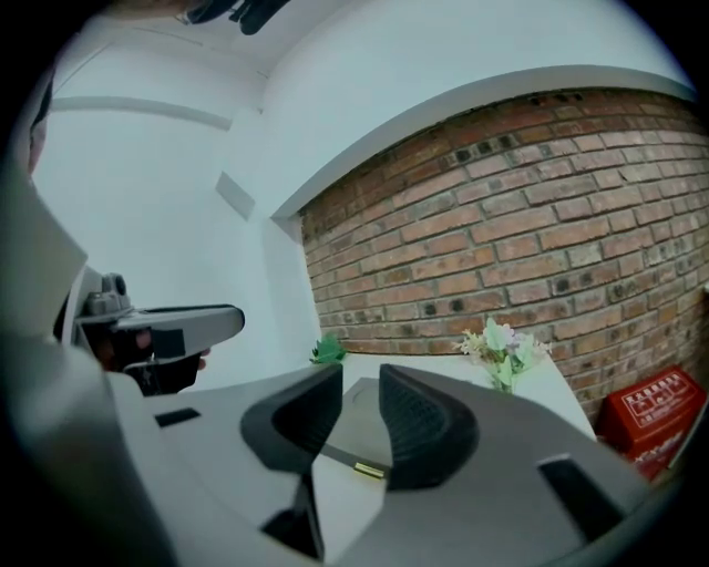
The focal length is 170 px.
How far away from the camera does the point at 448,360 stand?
1.372 ft

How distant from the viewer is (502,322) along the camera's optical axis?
14.07 inches

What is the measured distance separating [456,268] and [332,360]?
1.666ft

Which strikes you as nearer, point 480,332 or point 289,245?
point 480,332

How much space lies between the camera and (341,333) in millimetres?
683

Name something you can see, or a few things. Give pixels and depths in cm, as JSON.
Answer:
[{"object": "box", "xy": [360, 421], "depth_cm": 22.2}]

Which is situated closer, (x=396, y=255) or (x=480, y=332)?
(x=480, y=332)

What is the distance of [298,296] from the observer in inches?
28.60

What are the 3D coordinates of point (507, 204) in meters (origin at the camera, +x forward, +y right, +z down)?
(0.327, 0.382, -0.200)

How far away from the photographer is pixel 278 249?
697 millimetres

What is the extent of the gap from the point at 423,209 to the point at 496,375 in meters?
0.457

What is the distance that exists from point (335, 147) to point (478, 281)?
0.575 m

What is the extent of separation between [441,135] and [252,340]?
3.330 ft

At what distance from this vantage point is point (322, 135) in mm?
460

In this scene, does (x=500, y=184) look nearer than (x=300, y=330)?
Yes

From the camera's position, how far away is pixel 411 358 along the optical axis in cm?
49.7

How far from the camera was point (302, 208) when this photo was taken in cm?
77.6

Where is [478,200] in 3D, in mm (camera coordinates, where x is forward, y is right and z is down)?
(370, 316, -217)
